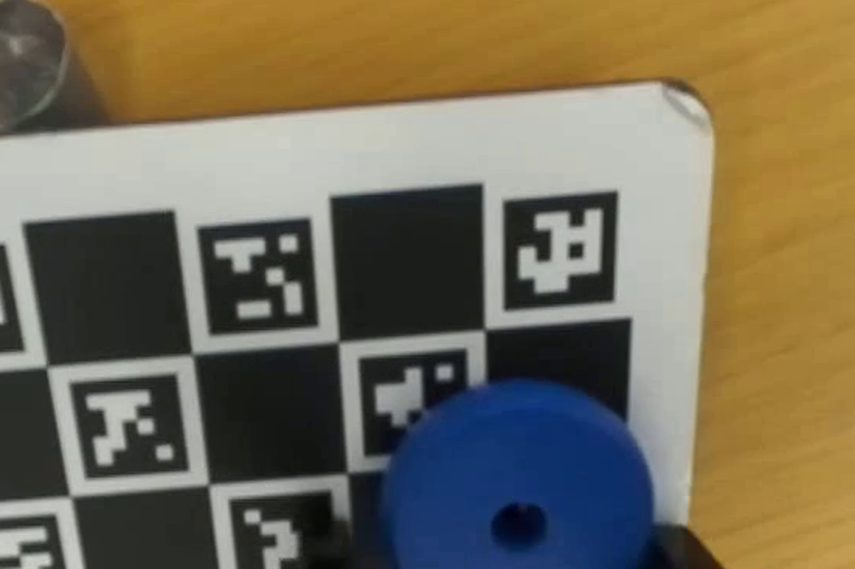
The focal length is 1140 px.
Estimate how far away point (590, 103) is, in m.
0.143
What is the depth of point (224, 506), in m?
0.165
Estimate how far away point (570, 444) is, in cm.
15.2
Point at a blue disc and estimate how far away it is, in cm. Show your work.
Location: (514, 493)
Opposite edges: (390, 550), (646, 465)
Size in the image = √((646 − 390)² + (550 − 465)²) = 270 px
Actual size ≈ 3.6 cm
Distance = focal length × actual size / size in the image = 1140 × 3.6 / 270 = 15.2 cm
